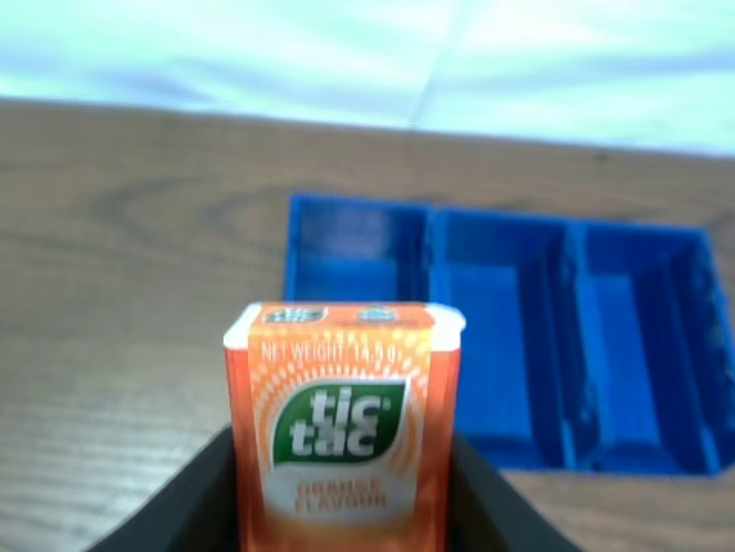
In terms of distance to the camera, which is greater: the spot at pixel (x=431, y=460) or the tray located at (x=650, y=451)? The tray located at (x=650, y=451)
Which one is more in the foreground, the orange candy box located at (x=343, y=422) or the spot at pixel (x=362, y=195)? The orange candy box located at (x=343, y=422)
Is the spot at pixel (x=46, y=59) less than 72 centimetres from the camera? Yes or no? Yes
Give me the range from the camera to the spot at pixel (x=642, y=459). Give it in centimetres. 37.0 centimetres
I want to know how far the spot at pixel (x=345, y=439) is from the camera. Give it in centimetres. 7.9 centimetres
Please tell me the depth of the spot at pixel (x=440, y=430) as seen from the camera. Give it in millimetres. 80 millimetres
